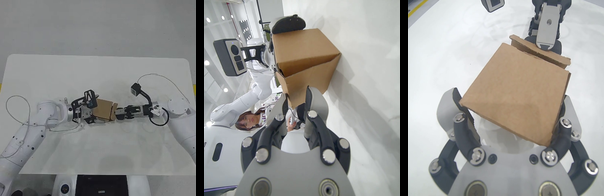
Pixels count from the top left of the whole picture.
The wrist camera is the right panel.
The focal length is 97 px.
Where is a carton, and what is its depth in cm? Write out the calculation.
Position in the image: (518, 91)
Edge pixels: (481, 70), (561, 105)
Size in pixels = √((561 - 481)² + (105 - 70)²) = 87 px
Physical size ≈ 8.5 cm
Distance from the camera = focal length × physical size / size in pixels = 97 × 8.5 / 87 = 9.5 cm
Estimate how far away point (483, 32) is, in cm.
22.9
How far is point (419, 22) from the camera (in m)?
0.232
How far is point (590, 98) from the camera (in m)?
0.183
